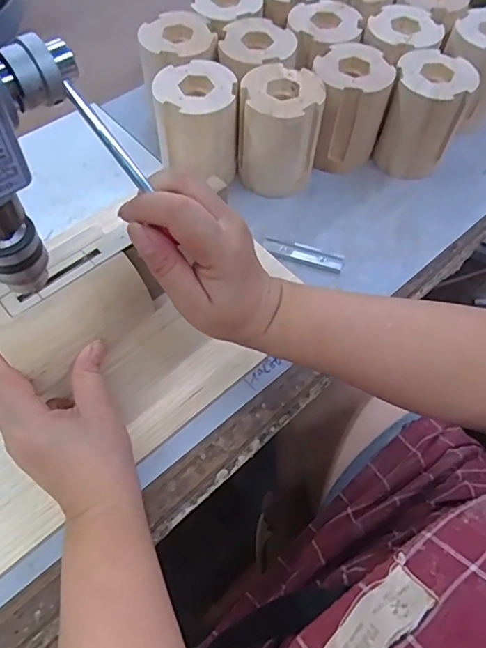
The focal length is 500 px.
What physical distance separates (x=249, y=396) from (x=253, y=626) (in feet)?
0.540

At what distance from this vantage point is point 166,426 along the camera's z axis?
0.363 m

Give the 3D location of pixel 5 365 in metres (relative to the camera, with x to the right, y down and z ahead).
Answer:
(-0.144, 0.025, 0.300)

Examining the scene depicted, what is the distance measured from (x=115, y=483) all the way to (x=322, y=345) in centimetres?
14.8

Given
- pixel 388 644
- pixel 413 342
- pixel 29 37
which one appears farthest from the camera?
pixel 413 342

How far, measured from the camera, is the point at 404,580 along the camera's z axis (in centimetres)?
22.6

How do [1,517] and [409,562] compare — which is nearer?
[409,562]

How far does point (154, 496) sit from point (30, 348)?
0.515ft

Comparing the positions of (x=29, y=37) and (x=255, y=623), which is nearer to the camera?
(x=29, y=37)

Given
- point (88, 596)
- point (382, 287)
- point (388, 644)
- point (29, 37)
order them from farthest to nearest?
point (382, 287)
point (88, 596)
point (29, 37)
point (388, 644)

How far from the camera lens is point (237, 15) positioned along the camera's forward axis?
1.692 ft

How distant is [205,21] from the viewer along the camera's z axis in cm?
50.9

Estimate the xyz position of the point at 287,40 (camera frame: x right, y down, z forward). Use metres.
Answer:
(0.045, -0.283, 0.495)

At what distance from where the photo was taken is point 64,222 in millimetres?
494

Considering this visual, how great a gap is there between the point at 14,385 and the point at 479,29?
0.559 meters

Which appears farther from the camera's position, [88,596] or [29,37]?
[88,596]

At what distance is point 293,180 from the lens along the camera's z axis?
0.515m

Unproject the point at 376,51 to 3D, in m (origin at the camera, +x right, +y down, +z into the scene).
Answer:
(0.132, -0.268, 0.489)

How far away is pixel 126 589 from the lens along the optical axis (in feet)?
0.854

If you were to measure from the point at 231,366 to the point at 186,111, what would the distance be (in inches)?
9.09

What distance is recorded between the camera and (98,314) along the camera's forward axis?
326mm

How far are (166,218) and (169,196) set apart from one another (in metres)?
0.011

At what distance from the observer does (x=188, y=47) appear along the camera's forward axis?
1.605 ft
